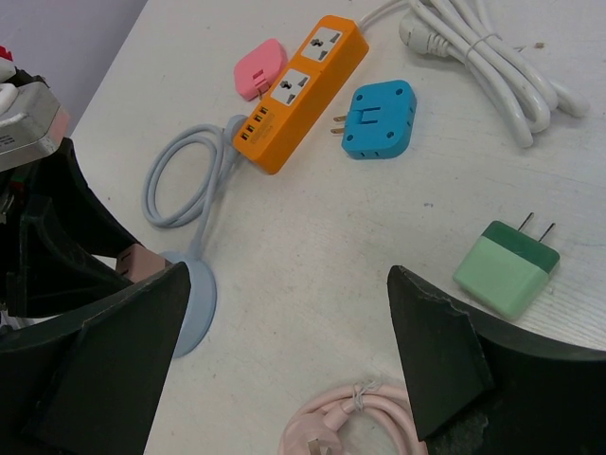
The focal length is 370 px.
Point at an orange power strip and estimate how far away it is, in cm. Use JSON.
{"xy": [333, 49], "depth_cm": 33.8}
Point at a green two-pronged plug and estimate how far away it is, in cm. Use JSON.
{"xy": [506, 270], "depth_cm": 20.9}
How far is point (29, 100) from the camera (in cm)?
18.2
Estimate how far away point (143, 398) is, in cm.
10.9
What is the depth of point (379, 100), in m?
0.310
